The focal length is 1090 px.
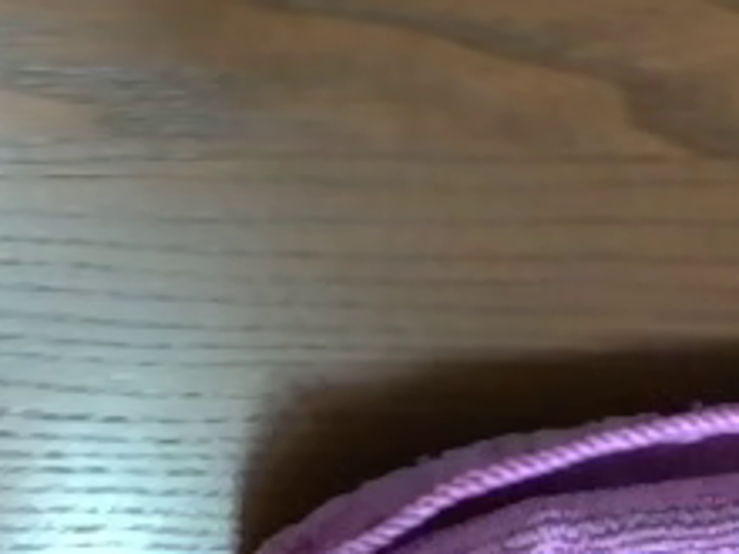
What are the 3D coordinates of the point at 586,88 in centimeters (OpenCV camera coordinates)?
(3.2, -2.8, 16.8)

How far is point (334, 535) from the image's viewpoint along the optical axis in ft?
0.569

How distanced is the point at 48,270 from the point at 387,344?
0.055m

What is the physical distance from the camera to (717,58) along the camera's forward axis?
17.0 centimetres

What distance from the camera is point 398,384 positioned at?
0.180m

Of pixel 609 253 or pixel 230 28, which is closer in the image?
pixel 230 28

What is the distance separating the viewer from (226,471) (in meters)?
0.180

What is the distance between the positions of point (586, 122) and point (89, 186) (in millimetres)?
75

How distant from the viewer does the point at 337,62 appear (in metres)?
0.158

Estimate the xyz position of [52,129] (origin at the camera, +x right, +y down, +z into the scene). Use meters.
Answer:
(-0.046, -0.021, 0.153)

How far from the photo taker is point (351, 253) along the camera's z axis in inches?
6.68

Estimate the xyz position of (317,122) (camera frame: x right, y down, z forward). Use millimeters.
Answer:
(-8, -23, 161)

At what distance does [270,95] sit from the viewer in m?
0.158

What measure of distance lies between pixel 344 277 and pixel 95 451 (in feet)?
0.161

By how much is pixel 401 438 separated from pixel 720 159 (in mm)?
67

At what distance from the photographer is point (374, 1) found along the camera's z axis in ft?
0.511

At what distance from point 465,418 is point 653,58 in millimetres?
64

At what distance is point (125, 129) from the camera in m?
0.155

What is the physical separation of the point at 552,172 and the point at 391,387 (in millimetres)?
43
